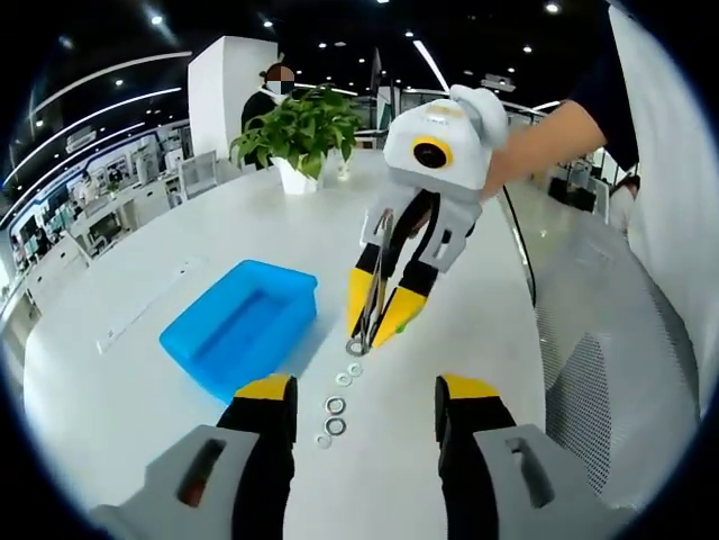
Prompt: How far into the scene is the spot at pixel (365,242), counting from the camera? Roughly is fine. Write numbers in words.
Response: Eighteen centimetres

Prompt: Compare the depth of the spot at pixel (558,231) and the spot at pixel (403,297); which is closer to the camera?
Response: The spot at pixel (403,297)

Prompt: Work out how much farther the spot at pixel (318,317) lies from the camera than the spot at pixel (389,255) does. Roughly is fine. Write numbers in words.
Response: Eleven centimetres

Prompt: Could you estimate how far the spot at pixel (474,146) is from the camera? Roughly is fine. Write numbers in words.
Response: Twelve centimetres

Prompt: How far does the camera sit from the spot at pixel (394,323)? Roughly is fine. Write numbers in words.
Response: Sixteen centimetres

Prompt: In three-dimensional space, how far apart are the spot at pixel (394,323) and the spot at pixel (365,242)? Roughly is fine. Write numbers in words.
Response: Seven centimetres

